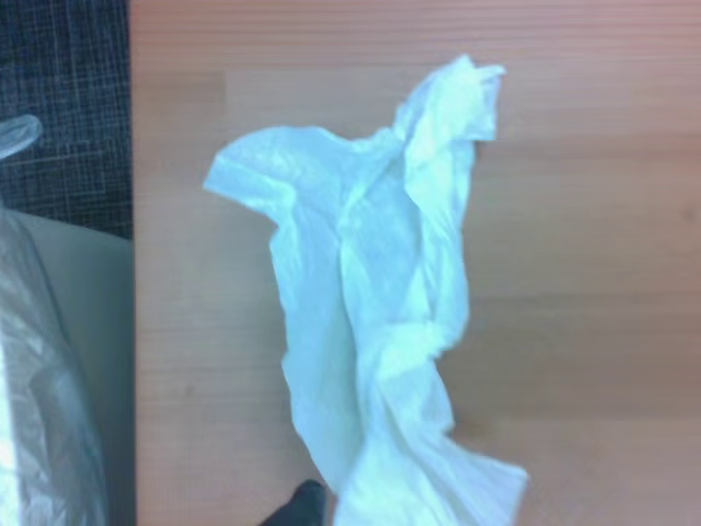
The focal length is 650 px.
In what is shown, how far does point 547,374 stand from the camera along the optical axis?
0.811 ft

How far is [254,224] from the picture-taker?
0.257m

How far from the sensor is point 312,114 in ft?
0.860

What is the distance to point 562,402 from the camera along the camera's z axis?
246mm
